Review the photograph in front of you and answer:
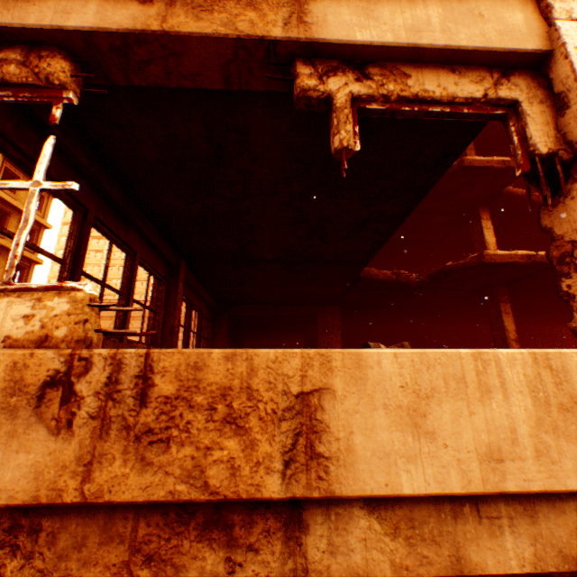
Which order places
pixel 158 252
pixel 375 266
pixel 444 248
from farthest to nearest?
pixel 375 266, pixel 444 248, pixel 158 252

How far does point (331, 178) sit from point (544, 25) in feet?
7.90

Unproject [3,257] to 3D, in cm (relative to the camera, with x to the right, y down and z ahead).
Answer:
(-1966, -214, 1988)

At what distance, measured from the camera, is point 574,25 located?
2.28 metres

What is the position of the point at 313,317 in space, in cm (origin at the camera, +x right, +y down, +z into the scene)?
(124, 146, 1442)

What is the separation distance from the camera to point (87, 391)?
143 centimetres

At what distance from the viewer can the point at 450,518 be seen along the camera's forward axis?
1.45 meters

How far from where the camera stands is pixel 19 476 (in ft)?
4.30

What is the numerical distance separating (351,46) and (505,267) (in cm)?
791

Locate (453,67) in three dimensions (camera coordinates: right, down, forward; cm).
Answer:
(136, -183, 239)

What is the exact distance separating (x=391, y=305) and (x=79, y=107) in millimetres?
11411

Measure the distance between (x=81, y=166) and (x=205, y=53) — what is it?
7.41 ft

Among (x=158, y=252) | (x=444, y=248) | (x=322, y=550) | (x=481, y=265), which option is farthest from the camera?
(x=444, y=248)

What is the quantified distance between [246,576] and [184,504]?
0.43 m

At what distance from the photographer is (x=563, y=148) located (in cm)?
219

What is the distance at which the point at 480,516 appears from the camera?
146 cm

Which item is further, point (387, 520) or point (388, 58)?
point (388, 58)

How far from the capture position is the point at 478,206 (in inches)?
407

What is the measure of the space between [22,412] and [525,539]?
2.55 m

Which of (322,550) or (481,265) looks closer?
(322,550)

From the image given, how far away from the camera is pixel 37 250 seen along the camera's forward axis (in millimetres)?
3033

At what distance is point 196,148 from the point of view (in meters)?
3.60

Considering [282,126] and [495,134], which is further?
[495,134]
